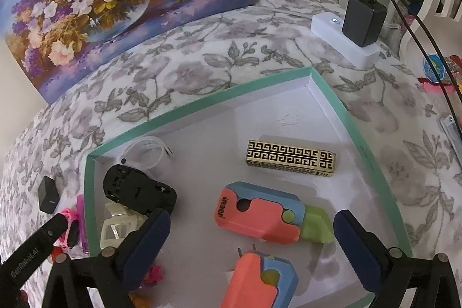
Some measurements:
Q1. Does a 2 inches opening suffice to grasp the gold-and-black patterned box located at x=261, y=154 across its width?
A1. yes

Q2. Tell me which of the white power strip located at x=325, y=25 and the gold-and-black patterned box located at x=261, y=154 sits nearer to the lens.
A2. The gold-and-black patterned box is nearer.

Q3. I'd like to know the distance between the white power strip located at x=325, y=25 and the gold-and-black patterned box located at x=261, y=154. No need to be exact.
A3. Approximately 0.23 meters.

